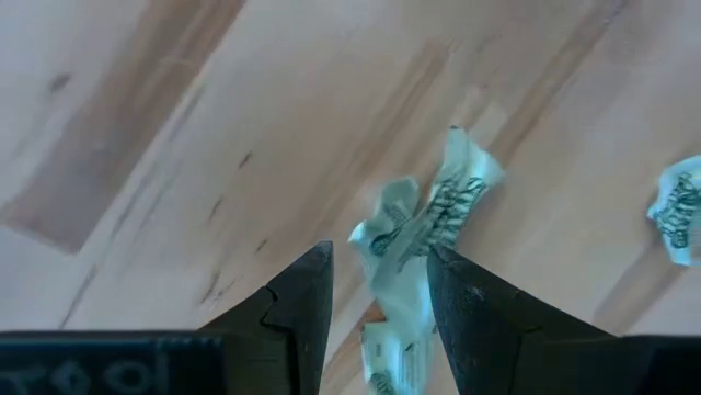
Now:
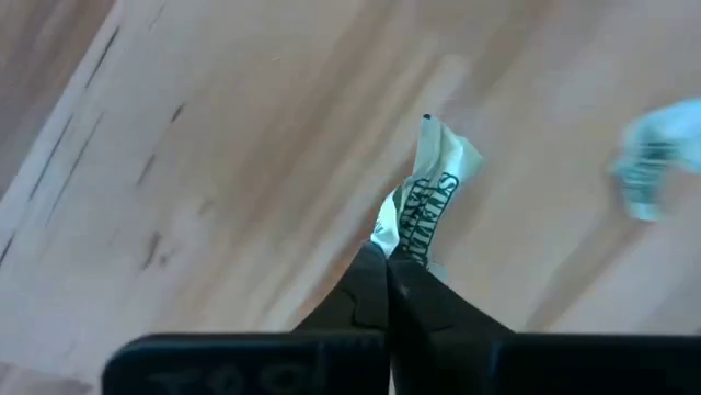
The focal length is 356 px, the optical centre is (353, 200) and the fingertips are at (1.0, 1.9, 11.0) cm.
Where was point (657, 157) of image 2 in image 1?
[689, 203]
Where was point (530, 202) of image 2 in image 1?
[567, 243]
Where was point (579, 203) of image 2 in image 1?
[615, 246]
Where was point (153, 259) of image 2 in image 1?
[213, 292]
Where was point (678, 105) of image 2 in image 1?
out of view
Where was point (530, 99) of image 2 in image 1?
[566, 145]
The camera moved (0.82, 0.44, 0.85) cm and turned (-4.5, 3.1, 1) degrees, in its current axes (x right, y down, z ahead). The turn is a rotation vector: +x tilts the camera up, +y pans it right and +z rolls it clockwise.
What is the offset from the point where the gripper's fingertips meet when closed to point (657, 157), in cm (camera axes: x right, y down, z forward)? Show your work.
Match in image 1: (689, 203)
Lens distortion: small, but there's too little parallax to triangulate reliably
Depth by eye: about 14.0 cm
Right of the camera: about 12.2 cm
Down from the camera: about -1.7 cm
Offset = (right, down, depth) - fingertips = (12.2, -1.7, 14.0) - (1.0, 1.9, 11.0) = (11.2, -3.6, 3.0) cm
Between the fingers? no
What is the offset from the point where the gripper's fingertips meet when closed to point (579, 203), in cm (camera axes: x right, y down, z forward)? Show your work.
Match in image 1: (615, 246)
Lens distortion: small
Corrected for the turn = (615, 246) rotated by (4.5, -3.1, -1) degrees = (585, 212)
Disparity in y = 212 - 203 = 9 px, too small to triangulate
Depth by eye: about 14.7 cm
Right of the camera: about 9.5 cm
Down from the camera: about 0.1 cm
Offset = (right, down, depth) - fingertips = (9.5, 0.1, 14.7) - (1.0, 1.9, 11.0) = (8.5, -1.8, 3.7) cm
Between the fingers? no
